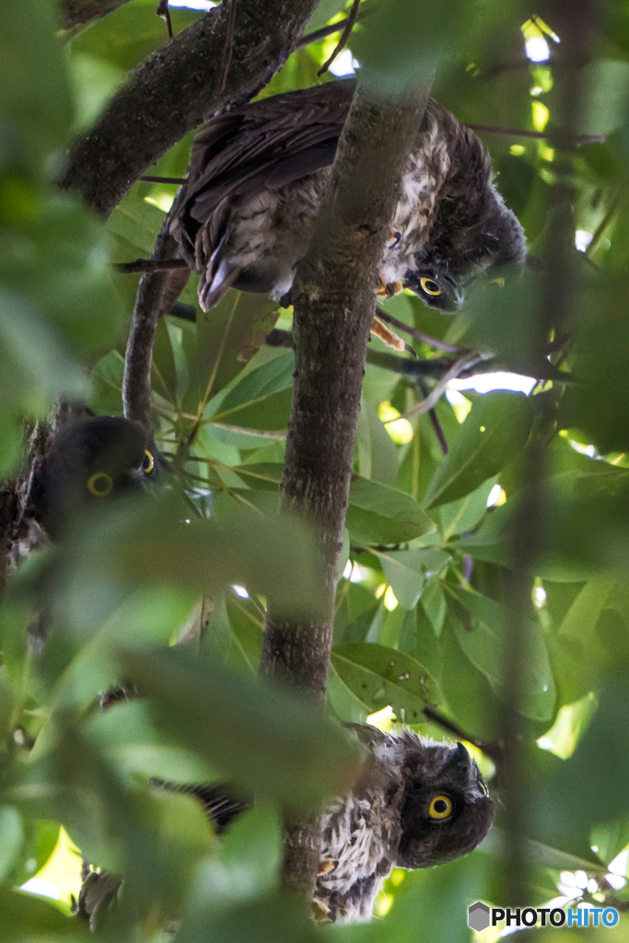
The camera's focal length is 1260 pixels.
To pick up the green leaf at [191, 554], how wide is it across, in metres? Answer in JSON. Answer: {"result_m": 0.054}
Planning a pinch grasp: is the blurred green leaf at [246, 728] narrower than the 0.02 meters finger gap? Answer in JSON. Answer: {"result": false}
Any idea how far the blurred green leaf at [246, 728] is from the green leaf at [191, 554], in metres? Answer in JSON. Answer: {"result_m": 0.073}
